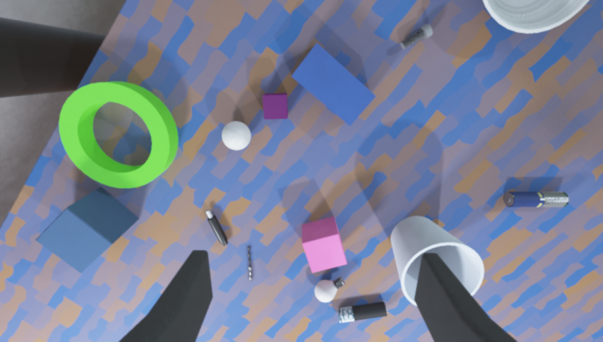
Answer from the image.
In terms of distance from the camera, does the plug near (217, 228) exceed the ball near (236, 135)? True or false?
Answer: true
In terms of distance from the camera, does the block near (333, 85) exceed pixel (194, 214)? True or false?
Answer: false
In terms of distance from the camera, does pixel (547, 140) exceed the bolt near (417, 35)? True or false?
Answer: true
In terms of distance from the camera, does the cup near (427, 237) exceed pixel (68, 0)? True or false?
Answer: false
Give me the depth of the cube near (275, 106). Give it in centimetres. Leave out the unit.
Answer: 30.0
